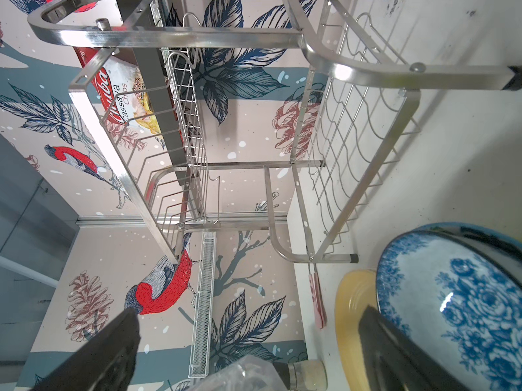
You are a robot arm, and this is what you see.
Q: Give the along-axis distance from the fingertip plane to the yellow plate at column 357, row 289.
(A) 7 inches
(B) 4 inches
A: (A)
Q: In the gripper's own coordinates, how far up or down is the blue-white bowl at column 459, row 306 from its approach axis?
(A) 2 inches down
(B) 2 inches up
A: (A)
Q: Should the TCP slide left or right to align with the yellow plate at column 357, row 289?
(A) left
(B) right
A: (B)
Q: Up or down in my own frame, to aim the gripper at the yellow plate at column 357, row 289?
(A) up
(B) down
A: (B)
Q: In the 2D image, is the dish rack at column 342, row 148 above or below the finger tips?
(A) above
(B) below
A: (A)
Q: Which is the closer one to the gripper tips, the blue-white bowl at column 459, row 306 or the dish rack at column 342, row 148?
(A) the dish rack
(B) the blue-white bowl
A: (B)
